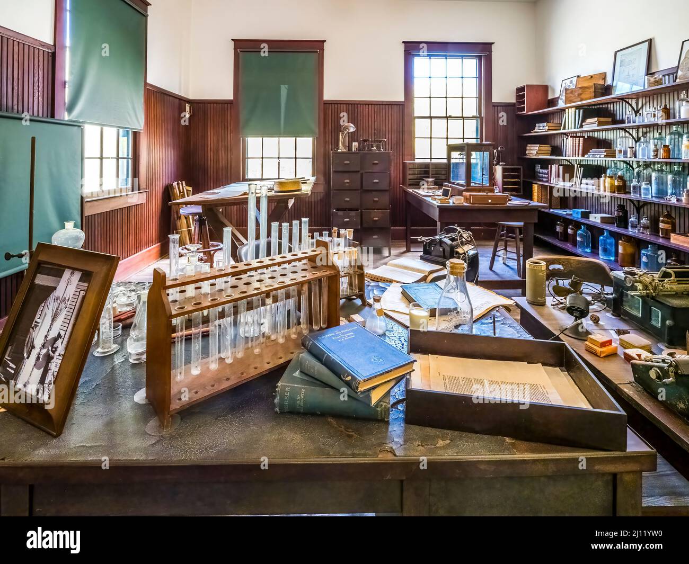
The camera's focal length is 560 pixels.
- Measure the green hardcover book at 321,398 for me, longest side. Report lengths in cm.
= 19.8
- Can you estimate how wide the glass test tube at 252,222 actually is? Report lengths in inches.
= 0.8
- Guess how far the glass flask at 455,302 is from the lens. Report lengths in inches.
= 50.5
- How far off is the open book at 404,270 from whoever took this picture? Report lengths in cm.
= 191.8
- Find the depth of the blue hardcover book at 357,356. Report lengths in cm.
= 96.7
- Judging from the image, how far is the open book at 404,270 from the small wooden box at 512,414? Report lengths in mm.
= 1072
